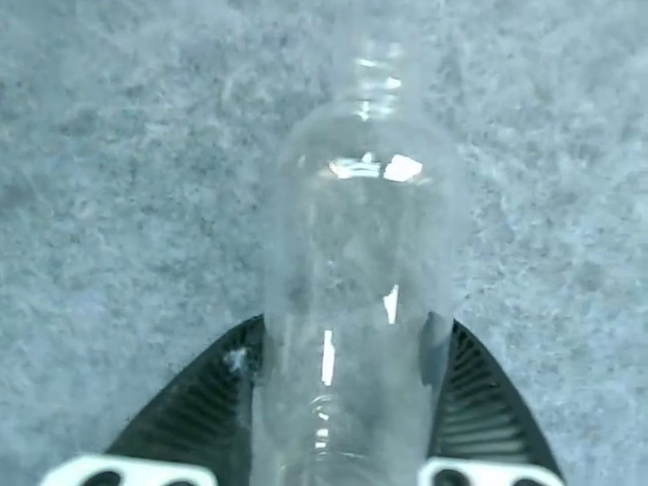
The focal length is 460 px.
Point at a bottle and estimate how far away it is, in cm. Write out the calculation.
Pixel: (366, 208)
Edges: (268, 243), (453, 254)
Size in pixels = √((453 − 268)² + (254 − 243)²) = 185 px
Physical size ≈ 4.8 cm
Depth = focal length × physical size / size in pixels = 460 × 4.8 / 185 = 11.9 cm
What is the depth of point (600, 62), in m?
0.113
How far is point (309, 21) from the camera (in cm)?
10.8
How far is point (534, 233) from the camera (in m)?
0.121
